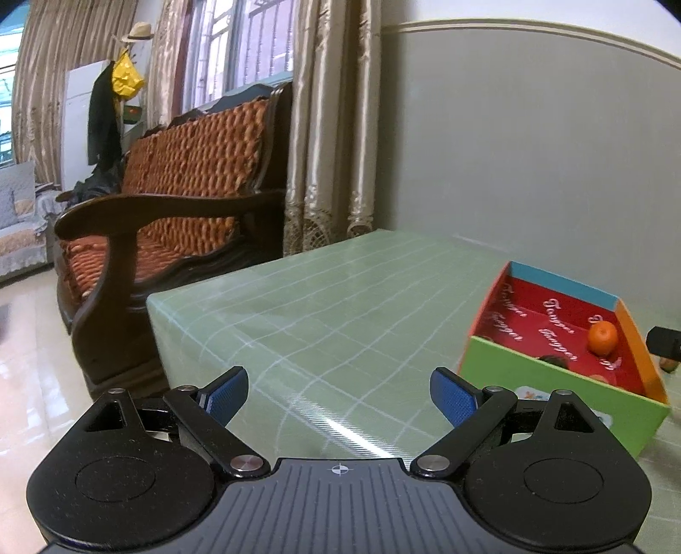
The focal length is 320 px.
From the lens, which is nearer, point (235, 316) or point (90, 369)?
point (235, 316)

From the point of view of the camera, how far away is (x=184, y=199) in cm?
56.1

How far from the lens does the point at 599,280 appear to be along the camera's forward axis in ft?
1.570

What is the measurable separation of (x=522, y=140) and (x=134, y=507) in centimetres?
71.5

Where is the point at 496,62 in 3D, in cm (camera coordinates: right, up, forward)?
(33.4, 49.4, 48.1)

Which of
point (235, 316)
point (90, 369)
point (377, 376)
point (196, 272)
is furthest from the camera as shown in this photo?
point (196, 272)

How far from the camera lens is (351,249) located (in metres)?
0.546

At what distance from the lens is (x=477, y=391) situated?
0.323ft

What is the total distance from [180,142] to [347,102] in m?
0.803

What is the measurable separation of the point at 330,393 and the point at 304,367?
3.6cm

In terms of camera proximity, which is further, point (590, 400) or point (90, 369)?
point (90, 369)

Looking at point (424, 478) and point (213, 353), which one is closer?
point (424, 478)

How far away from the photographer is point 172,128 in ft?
3.798

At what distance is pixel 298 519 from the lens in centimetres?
4.5

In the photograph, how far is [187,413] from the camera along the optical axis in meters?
0.078

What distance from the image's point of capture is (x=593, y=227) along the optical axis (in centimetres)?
46.5

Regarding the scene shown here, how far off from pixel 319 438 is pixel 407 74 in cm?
76.9

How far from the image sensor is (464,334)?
0.301m

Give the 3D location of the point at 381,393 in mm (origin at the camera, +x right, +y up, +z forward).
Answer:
(29, -70, 216)

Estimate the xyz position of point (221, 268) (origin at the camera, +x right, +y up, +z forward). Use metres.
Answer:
(-0.291, 0.064, 0.743)

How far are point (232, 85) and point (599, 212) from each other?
1.463 meters

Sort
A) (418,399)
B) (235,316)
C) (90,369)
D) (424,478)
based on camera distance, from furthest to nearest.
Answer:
(90,369) → (235,316) → (418,399) → (424,478)

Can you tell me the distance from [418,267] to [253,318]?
0.937ft
